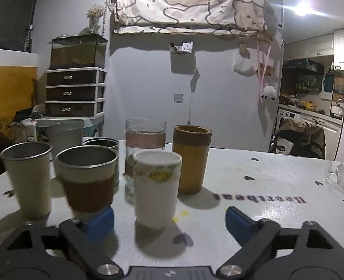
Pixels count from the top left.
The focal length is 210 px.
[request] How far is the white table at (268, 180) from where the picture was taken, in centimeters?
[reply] 48.2 centimeters.
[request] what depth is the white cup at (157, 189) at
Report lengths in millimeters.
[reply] 259 millimeters.
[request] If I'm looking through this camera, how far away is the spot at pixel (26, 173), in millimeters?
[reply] 230 millimeters.
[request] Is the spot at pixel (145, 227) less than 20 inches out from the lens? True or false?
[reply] True.
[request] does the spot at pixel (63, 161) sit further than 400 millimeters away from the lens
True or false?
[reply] False.
